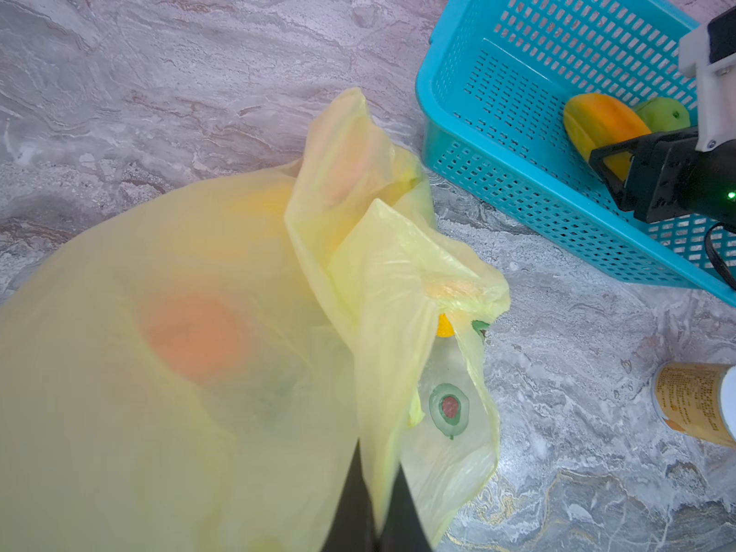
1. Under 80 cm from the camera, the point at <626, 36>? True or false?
True.
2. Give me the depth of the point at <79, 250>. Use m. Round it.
0.27
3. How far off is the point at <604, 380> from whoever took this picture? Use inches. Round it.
13
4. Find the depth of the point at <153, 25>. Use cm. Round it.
32
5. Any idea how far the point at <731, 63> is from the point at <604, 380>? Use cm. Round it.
28
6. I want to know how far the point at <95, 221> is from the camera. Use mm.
275
